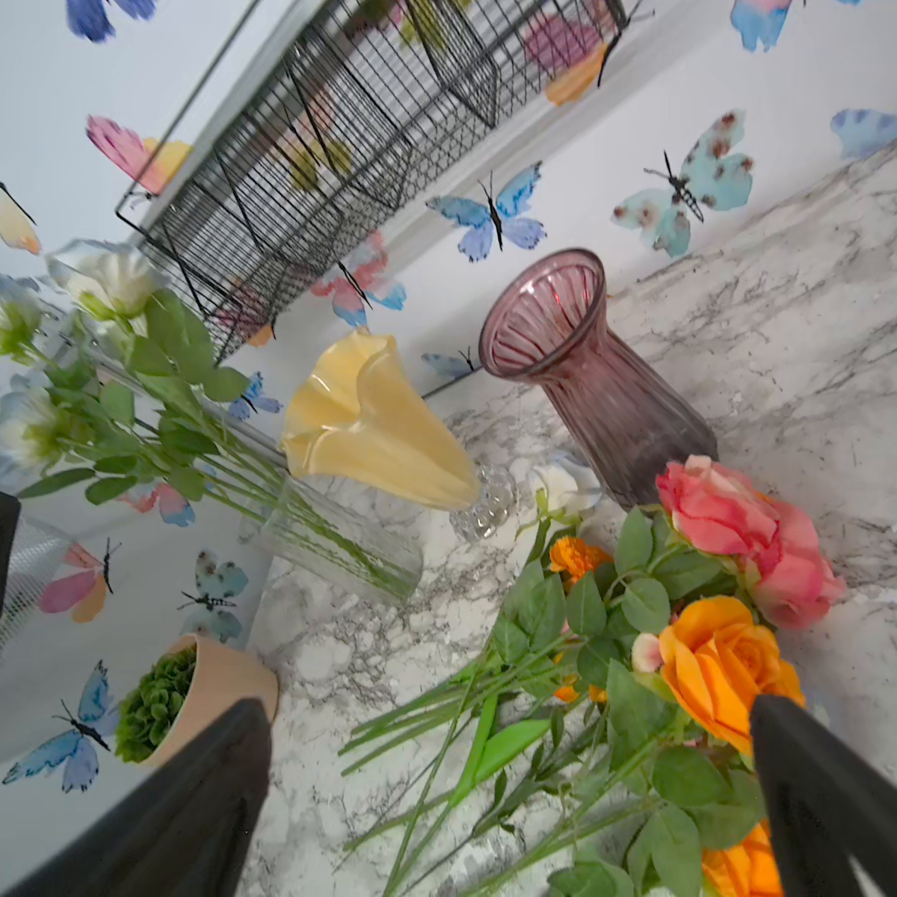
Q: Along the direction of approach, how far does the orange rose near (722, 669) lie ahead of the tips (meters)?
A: 0.121
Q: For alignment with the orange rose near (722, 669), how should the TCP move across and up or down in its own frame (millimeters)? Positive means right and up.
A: (113, -123)
